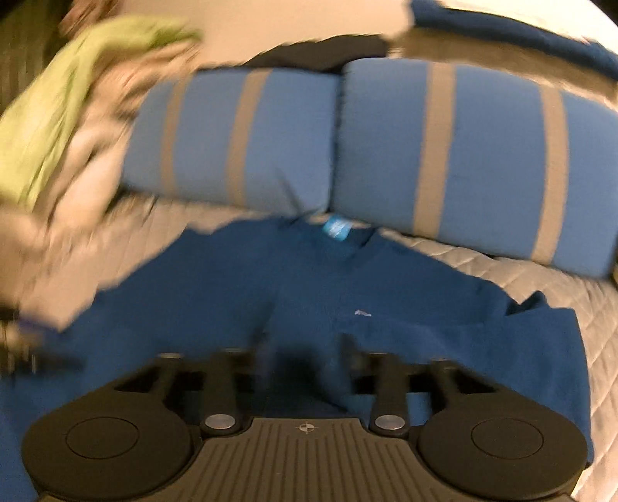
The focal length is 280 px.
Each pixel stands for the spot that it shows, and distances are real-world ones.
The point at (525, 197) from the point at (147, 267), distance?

0.565 m

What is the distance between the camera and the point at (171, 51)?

0.666 m

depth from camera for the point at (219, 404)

0.063 m

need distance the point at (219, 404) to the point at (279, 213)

0.513 m

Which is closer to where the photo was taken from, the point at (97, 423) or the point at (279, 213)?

The point at (97, 423)

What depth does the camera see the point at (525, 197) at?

0.340 m

